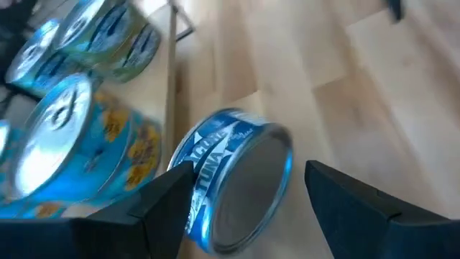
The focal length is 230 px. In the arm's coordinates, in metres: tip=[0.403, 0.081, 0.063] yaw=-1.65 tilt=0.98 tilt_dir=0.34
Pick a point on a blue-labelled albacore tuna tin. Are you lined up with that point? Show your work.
Blue-labelled albacore tuna tin: at (237, 146)
Going straight down, the gripper lands at: (298, 201)
Offset right in the picture ≈ -0.004 m
Offset up in the picture ≈ 0.011 m
Picture right, in the arm's axes = (cos(yaw), sin(yaw)) = (cos(-1.65), sin(-1.65)) = (-0.079, -0.997)
Picture up, in the arm's axes = (-sin(yaw), cos(yaw)) = (0.997, -0.079)
Move = offset right × picture right + offset up × picture up = -0.004 × (-0.079, -0.997) + 0.011 × (0.997, -0.079) = (0.011, 0.003) m
Goal = tip + move = (0.403, 0.081) + (0.011, 0.003) = (0.414, 0.084) m
Distance to move = √(0.011² + 0.003²) = 0.011 m
Lined up (within 0.02 m)? 0.011 < 0.02, so yes
